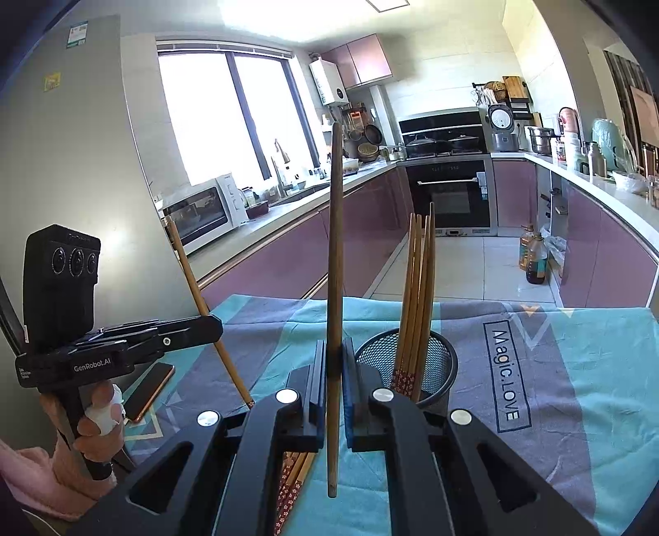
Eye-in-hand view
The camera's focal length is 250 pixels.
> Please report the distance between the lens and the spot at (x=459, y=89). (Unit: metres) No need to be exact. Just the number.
1.6
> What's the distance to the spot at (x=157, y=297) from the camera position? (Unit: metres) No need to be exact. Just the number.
0.5
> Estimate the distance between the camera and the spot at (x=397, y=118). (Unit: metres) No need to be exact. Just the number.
2.1
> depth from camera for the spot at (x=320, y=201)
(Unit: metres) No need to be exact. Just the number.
1.1
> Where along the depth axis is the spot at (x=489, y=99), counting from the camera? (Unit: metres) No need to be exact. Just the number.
1.5
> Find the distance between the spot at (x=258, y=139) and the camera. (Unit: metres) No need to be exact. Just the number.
1.6
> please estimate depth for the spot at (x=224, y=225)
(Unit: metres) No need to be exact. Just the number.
0.9
